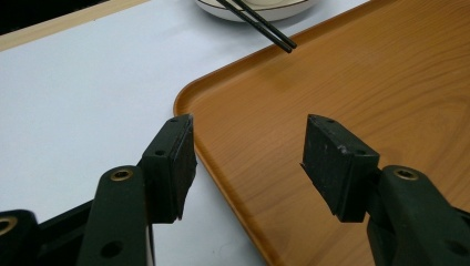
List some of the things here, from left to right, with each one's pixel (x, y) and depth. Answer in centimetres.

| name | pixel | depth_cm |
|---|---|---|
| black chopstick | [283, 41] | 22.2 |
| brown wooden tray | [396, 74] | 21.7 |

